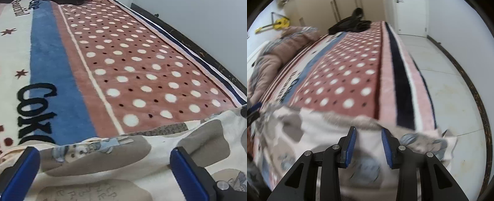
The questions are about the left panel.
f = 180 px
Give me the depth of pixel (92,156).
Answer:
Its depth is about 5.8in.
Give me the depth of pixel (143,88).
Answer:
Its depth is about 11.8in.
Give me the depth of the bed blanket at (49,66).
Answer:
Its depth is about 12.1in.
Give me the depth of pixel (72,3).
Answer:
Its depth is about 24.6in.
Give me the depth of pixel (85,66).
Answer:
Its depth is about 12.9in.
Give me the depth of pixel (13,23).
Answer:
Its depth is about 17.6in.
